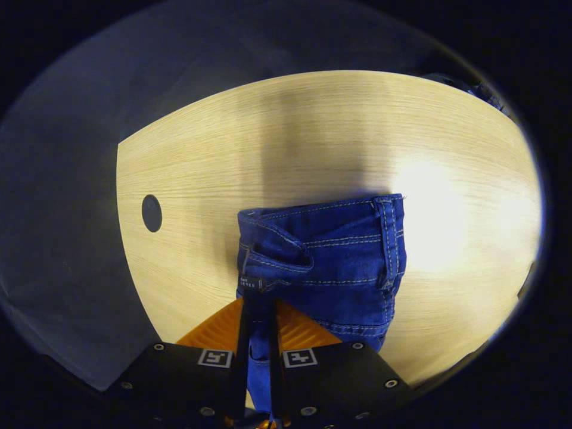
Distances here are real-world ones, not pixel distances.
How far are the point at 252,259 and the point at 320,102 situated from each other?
0.146 m

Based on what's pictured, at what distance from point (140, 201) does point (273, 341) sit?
0.286 m

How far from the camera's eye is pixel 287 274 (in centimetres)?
12.8

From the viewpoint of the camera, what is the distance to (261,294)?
127mm

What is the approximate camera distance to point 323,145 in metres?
0.132

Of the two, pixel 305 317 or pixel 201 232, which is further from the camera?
pixel 201 232

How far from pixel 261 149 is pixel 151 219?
19.9 cm

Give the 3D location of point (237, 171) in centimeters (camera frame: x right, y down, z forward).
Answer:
(-4.2, -4.3, 16.0)

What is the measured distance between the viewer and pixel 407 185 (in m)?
0.114

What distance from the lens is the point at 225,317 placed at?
0.325ft

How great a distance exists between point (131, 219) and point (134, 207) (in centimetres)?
3.1

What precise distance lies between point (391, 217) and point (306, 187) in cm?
6.6

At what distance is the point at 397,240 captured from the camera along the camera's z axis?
0.108 meters

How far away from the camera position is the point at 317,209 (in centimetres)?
13.0

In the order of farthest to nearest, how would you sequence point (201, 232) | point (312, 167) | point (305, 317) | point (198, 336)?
point (201, 232), point (312, 167), point (305, 317), point (198, 336)

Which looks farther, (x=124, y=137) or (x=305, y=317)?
(x=124, y=137)

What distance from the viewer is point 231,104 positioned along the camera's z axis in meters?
0.154

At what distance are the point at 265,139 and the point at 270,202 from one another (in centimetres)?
6.1

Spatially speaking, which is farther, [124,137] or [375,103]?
[124,137]

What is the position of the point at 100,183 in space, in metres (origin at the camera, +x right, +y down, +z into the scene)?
(-0.362, -0.077, 0.241)

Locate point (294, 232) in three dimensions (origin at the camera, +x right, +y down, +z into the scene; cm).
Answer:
(0.6, 1.4, 13.4)

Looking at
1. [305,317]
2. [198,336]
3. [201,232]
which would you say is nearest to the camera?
[198,336]

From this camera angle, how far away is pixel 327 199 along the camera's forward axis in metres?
0.136
